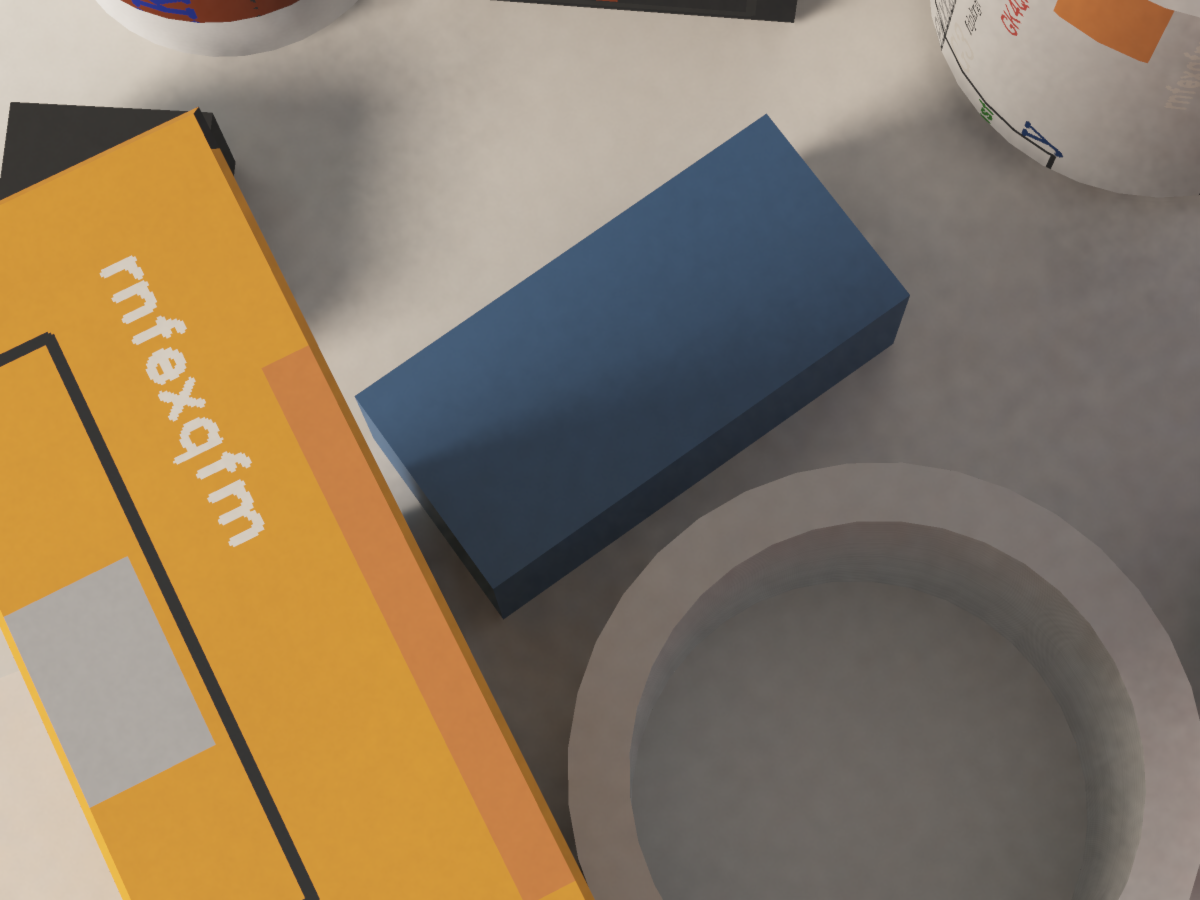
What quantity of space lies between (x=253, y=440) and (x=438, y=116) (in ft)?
0.70

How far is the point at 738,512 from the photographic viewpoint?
1.183 feet

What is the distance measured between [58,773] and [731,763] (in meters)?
0.11

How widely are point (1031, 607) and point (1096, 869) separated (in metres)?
0.04

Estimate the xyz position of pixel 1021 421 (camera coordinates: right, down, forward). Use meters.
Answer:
(0.073, -0.005, 0.413)

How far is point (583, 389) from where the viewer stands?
38.7 centimetres

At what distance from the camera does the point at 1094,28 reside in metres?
0.36

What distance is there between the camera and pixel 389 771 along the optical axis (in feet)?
0.71

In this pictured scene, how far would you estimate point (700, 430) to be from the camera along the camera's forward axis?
1.263 ft

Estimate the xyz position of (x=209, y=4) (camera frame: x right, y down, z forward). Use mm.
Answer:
(-67, -77, 411)

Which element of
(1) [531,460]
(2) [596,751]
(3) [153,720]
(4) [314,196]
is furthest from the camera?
(4) [314,196]

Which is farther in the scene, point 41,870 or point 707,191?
point 707,191

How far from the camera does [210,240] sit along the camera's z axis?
228mm

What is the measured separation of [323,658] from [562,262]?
0.18m

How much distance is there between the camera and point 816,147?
42.6cm

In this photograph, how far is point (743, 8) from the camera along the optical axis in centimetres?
42.7

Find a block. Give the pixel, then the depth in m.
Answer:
[634, 364], 0.388 m

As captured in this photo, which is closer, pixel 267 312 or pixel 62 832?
pixel 267 312
